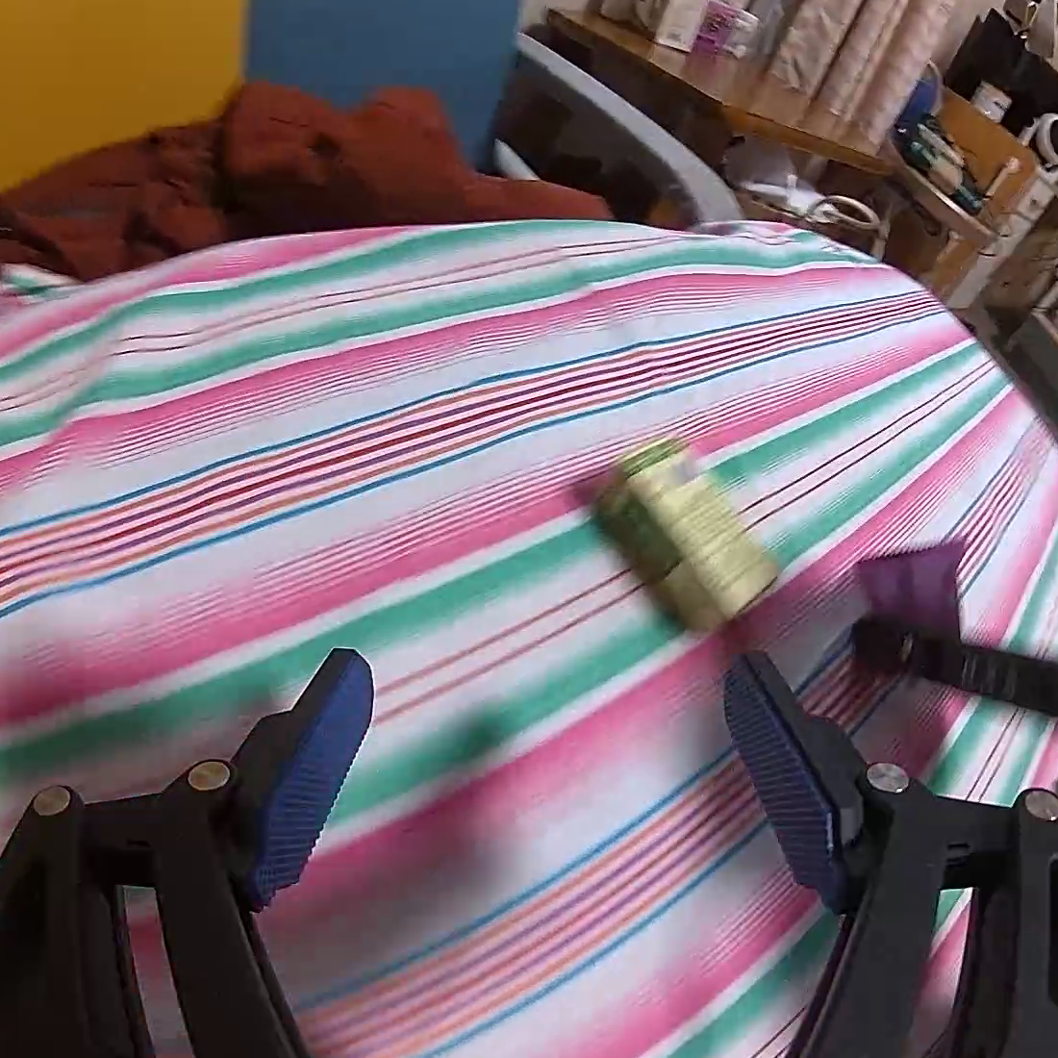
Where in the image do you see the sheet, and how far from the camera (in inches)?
(176, 449), 7.6in
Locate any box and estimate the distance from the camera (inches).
(686, 545), 7.9in
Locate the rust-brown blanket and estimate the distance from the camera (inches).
(225, 178), 15.8in
